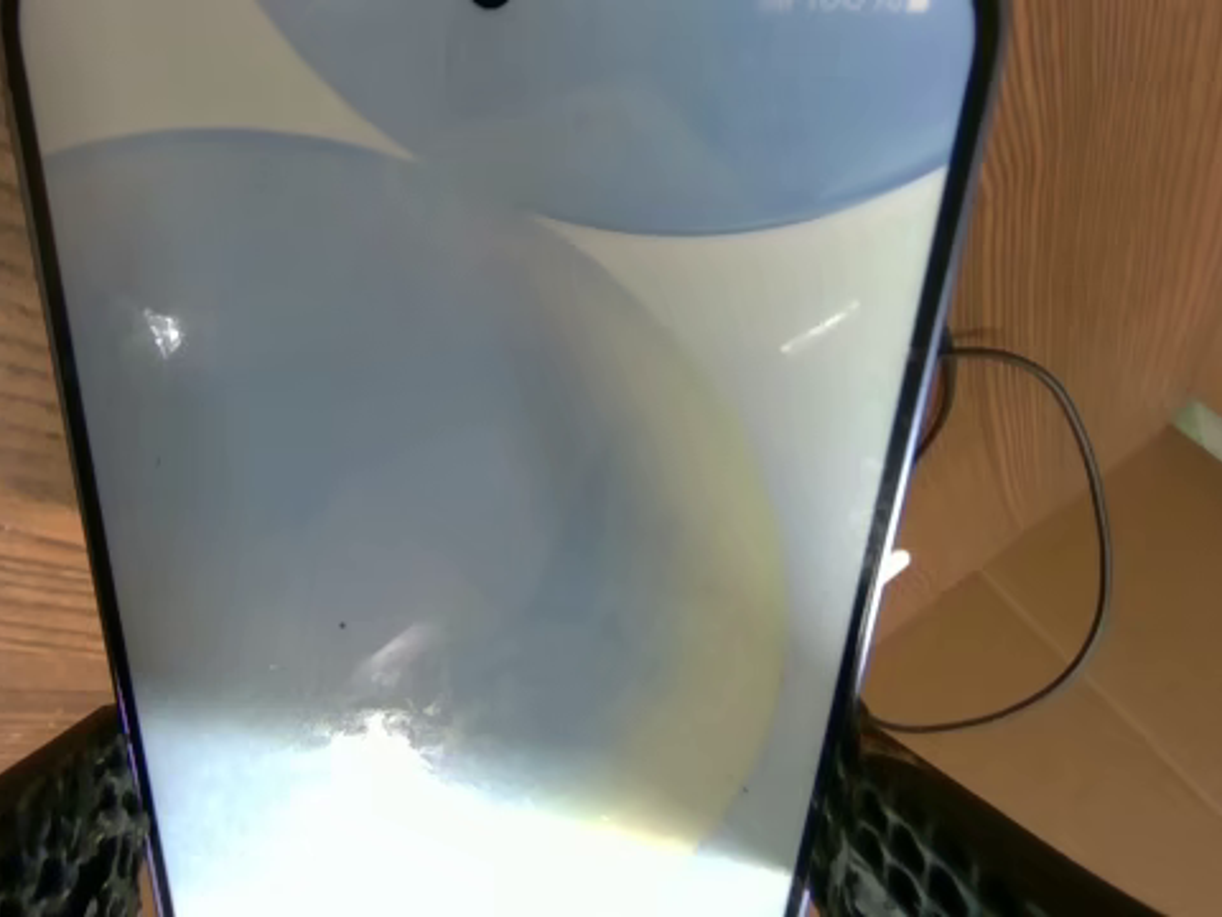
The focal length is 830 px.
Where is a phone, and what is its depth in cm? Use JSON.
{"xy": [497, 258], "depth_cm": 6.7}
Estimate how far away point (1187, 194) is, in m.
0.37
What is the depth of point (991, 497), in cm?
61.1
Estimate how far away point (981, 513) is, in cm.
63.9
